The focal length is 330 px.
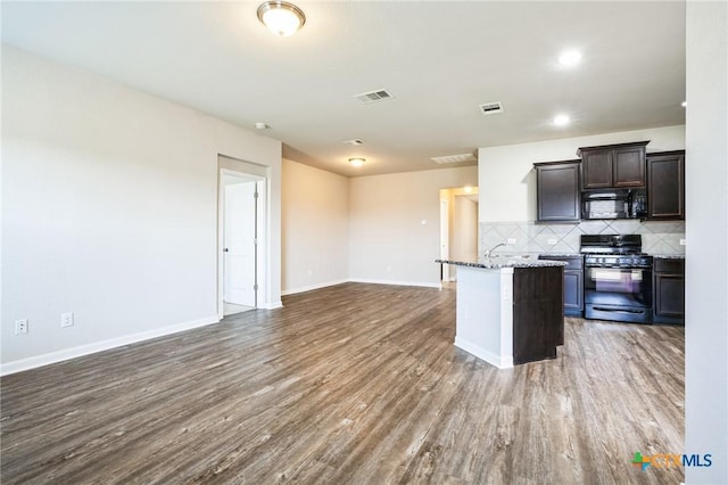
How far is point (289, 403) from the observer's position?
7.93 feet

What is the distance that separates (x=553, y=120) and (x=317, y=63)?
3.50 meters

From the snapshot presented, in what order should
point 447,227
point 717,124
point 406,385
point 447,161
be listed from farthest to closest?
point 447,227
point 447,161
point 406,385
point 717,124

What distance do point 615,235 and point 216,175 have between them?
20.3 feet

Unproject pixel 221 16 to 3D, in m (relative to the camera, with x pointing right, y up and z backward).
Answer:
(-1.10, 1.73, -2.54)

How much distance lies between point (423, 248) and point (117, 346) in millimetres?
6312

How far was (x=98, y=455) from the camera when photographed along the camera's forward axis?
1838 millimetres

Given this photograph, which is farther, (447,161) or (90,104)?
(447,161)

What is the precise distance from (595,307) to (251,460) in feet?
16.8

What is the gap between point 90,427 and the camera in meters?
2.12

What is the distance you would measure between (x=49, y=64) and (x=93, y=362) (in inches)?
114

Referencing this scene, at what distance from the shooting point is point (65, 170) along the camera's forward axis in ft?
10.7

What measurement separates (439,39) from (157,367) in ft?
12.8

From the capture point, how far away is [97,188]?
3502mm

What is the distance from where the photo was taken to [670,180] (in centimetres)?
473

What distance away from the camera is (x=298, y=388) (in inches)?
104

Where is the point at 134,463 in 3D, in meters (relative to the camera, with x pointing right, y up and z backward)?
(-1.23, -1.19, -1.77)

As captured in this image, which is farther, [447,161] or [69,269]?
[447,161]

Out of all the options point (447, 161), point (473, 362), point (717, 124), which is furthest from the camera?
point (447, 161)

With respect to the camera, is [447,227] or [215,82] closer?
[215,82]

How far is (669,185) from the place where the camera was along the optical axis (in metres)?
4.73

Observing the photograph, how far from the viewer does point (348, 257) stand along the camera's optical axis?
9172 millimetres

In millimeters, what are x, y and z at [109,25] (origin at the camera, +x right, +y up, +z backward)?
(-2041, 1740, -2652)
